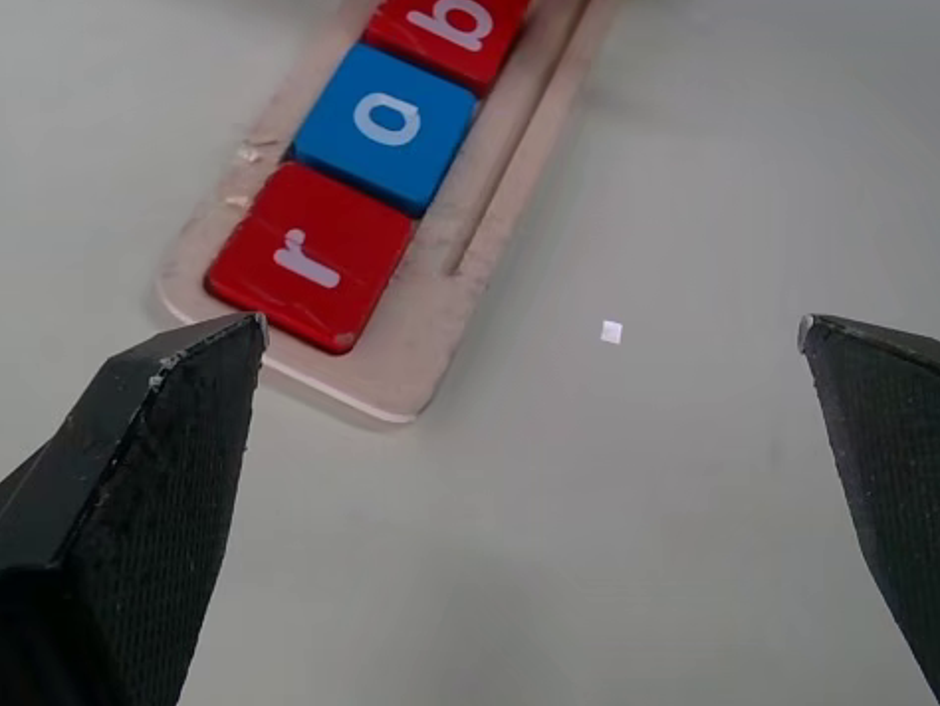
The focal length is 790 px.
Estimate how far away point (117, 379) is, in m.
0.074
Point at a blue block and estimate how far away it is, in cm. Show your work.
Location: (387, 123)
Edge pixels: (321, 94), (451, 159)
Span in pixels = sqrt((451 - 321)^2 + (159 - 94)^2) = 145 px
Actual span ≈ 3.1 cm
Distance = focal length * actual span / span in pixels = 790 * 3.1 / 145 = 16.9 cm
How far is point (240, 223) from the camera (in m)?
0.156
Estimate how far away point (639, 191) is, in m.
0.184
